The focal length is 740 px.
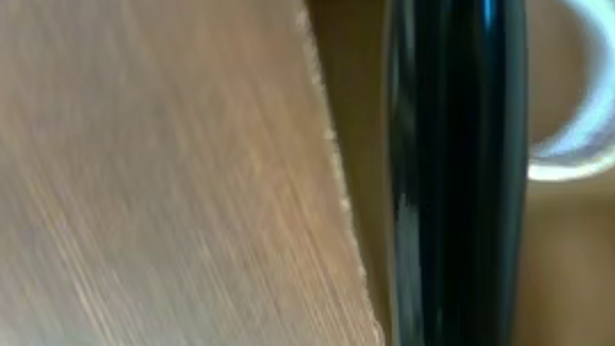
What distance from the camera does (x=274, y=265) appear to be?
340 millimetres

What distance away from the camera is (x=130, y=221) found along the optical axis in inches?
13.48

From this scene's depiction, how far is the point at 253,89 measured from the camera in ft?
1.085

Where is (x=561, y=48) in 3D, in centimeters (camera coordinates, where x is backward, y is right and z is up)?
(-31.6, 11.3, 5.6)

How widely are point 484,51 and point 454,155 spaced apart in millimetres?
10

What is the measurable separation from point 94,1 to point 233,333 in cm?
15.4

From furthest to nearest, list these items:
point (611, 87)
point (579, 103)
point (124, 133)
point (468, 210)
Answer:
point (124, 133)
point (579, 103)
point (611, 87)
point (468, 210)

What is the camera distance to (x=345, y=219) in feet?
1.098

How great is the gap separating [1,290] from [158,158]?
89mm

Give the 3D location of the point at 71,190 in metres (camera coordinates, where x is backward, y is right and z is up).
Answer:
(-0.342, -0.098, -0.008)

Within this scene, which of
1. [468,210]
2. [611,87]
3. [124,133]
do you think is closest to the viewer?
[468,210]

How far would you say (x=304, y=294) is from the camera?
0.341 m

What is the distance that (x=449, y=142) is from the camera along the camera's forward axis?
0.070 metres

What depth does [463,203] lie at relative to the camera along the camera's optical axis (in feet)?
0.233

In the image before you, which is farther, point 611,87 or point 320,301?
point 320,301

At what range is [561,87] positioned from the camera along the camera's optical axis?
0.318 metres

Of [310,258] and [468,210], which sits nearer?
[468,210]

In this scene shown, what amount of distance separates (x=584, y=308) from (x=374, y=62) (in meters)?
0.151

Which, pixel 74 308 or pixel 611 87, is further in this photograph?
pixel 74 308

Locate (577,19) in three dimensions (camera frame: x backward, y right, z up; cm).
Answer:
(-30.9, 11.7, 6.8)

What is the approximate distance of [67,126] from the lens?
13.35 inches

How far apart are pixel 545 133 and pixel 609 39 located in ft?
0.176
